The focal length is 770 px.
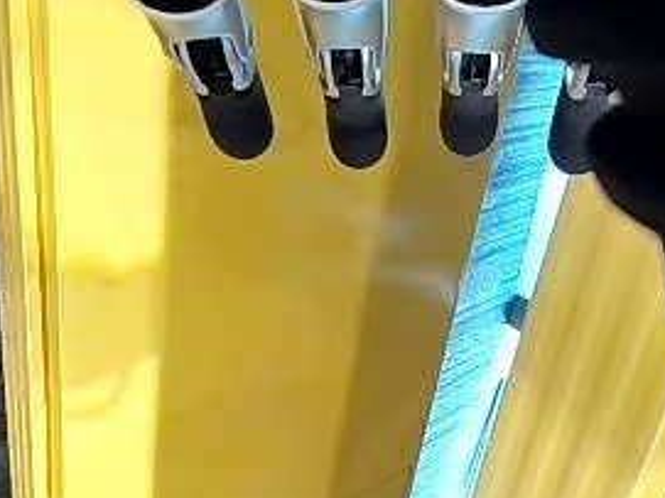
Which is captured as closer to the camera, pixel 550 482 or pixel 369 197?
pixel 550 482

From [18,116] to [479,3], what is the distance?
29.0 cm

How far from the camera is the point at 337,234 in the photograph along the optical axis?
21.45 inches

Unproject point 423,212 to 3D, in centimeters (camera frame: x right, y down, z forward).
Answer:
(7.2, -2.8, 60.3)

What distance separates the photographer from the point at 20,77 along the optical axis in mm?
372

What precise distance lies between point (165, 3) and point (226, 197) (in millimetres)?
342

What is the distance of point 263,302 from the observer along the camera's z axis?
520 mm

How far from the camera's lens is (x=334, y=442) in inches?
25.10

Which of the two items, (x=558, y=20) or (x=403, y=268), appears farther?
(x=403, y=268)

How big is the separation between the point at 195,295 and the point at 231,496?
0.183 m

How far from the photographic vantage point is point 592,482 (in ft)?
0.505

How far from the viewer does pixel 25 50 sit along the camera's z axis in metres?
0.370

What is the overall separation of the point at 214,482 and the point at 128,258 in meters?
0.200

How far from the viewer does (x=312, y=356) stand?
575 millimetres

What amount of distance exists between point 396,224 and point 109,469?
265 millimetres

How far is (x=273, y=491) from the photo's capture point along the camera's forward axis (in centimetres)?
60.2

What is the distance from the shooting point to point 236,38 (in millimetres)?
148

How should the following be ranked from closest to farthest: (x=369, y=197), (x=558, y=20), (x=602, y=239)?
(x=558, y=20) < (x=602, y=239) < (x=369, y=197)

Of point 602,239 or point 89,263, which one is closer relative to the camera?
point 602,239

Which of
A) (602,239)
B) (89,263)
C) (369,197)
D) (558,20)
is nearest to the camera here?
(558,20)

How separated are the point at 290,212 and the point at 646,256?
374mm

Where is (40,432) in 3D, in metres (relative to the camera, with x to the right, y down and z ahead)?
(-0.167, 0.107, 0.451)

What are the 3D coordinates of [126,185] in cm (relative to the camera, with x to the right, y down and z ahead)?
(-10.8, -3.3, 42.4)
